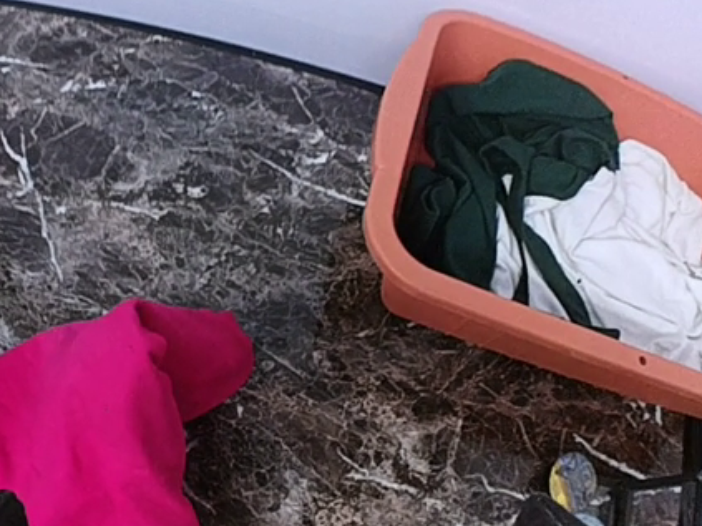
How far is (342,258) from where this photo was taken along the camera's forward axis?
43.1 centimetres

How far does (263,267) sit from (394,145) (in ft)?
0.443

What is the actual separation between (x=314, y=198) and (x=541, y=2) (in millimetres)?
261

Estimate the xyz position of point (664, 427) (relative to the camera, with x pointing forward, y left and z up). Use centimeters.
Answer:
(41.6, -26.5, -13.6)

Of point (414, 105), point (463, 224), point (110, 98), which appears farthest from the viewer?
point (110, 98)

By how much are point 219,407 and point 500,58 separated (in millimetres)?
362

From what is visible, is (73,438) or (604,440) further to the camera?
(604,440)

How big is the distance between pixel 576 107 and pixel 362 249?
0.226m

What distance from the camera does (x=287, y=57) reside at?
54.9cm

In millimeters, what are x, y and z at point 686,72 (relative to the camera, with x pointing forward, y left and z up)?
(450, -318, 171)

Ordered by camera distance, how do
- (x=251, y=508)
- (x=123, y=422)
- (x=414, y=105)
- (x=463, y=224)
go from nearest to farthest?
(x=123, y=422) < (x=251, y=508) < (x=414, y=105) < (x=463, y=224)

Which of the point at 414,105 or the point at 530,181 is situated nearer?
the point at 414,105

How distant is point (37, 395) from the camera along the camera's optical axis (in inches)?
11.08

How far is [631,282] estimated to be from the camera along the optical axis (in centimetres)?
43.1

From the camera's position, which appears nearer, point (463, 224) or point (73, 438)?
point (73, 438)

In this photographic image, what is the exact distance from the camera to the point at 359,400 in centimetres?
37.9

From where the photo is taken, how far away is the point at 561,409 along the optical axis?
1.334ft

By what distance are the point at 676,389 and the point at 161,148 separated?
1.389 ft

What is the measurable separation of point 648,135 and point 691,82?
0.070m

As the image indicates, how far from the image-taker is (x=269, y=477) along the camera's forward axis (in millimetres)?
341

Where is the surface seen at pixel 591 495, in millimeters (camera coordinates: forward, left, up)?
(365, -177, -165)

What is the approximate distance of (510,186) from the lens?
1.469 ft

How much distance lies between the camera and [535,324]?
1.024ft
